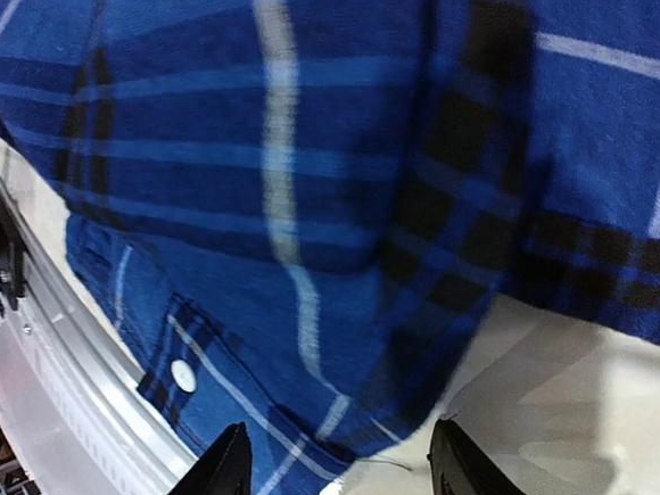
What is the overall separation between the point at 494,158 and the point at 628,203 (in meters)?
0.027

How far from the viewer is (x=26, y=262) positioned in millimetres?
233

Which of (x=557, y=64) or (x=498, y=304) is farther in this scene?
(x=498, y=304)

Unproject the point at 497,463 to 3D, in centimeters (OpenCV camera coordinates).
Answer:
(4.5, 5.8, 8.6)

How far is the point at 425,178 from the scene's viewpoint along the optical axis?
7.0cm

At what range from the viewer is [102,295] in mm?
153

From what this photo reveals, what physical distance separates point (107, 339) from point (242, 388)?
0.104 meters

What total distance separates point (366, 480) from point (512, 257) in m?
0.083

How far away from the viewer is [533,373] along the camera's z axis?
0.263 feet

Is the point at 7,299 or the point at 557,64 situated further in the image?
the point at 7,299

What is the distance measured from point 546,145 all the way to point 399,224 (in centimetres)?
3.2

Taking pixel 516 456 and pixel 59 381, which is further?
pixel 59 381

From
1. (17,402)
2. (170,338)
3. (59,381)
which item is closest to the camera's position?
(170,338)

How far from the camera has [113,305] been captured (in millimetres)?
150

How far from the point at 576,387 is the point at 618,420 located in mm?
16

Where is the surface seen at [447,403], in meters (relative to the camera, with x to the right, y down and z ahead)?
(0.030, 0.040, 0.092)

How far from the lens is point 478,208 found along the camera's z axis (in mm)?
69

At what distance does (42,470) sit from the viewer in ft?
1.179

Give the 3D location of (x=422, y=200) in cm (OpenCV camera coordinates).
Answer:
(1.8, -0.9, 7.2)

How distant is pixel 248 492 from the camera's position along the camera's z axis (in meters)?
0.069

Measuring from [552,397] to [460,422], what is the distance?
0.082ft

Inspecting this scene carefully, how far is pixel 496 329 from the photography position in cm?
8.3

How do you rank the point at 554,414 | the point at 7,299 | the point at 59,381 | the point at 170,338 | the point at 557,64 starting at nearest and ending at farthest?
the point at 557,64, the point at 554,414, the point at 170,338, the point at 59,381, the point at 7,299
